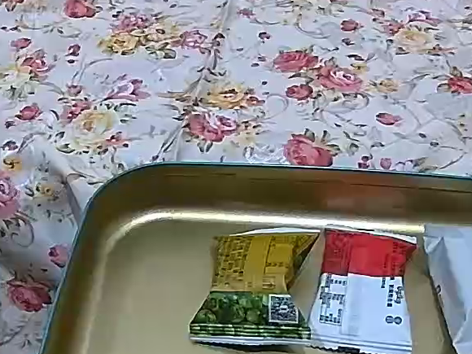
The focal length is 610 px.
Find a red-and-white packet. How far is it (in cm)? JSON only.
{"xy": [360, 308], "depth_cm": 27.5}
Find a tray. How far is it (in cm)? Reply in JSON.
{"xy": [138, 271], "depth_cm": 29.3}
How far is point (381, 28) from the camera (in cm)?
40.9
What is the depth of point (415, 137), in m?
0.326
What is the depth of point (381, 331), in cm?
26.8
